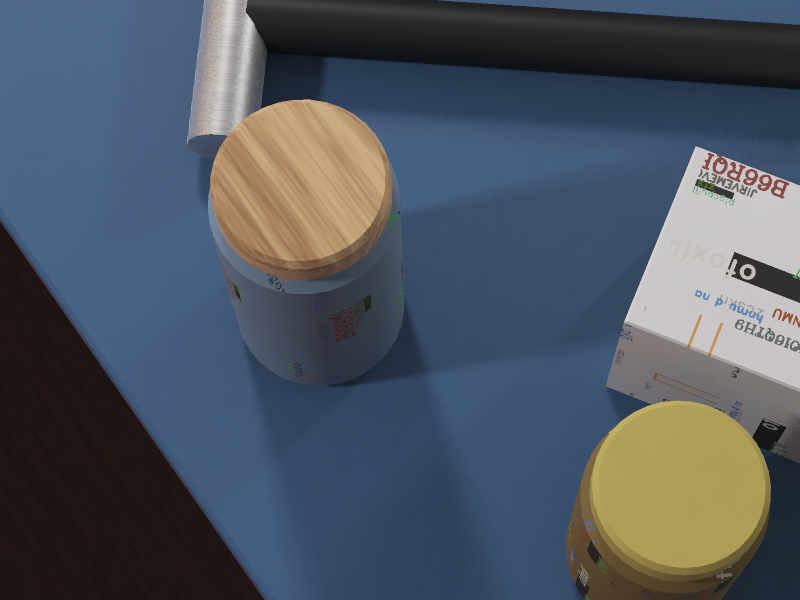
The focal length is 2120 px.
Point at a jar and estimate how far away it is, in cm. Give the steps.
Position in the image: (668, 507)
Edges: (576, 500), (769, 500)
Size in the image = 769 − 576 = 193 px
Real size ≈ 6.4 cm
Depth = focal length × real size / size in the image = 2120 × 6.4 / 193 = 70.3 cm
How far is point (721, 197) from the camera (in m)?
0.74
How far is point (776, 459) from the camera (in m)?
0.79
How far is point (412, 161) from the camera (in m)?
0.83
